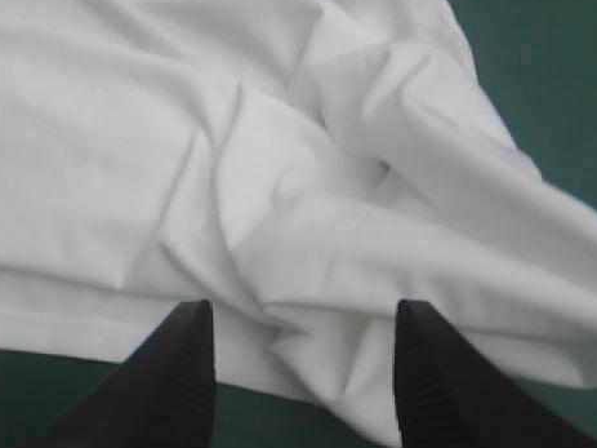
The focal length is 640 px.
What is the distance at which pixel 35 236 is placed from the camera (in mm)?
371

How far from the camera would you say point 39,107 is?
38.8 centimetres

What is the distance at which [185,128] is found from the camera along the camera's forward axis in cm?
38.1

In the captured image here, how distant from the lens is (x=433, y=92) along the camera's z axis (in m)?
0.354

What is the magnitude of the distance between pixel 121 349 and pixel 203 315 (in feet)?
0.854

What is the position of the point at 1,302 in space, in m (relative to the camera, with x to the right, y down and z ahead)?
(-0.167, 0.044, 0.364)

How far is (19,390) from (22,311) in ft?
0.138

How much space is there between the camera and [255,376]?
13.77 inches

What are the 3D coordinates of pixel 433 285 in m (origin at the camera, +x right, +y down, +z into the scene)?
(0.063, 0.029, 0.302)

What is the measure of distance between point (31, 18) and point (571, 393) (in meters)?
0.386

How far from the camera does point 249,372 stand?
35.0cm

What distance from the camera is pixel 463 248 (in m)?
0.303

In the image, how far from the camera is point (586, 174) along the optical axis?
1.196 ft

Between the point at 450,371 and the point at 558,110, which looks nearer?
the point at 450,371

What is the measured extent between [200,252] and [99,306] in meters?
0.063

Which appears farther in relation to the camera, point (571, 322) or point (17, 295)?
point (17, 295)

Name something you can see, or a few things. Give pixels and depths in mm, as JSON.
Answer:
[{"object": "T-shirt", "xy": [76, 146], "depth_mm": 382}]

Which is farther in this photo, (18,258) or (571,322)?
(18,258)
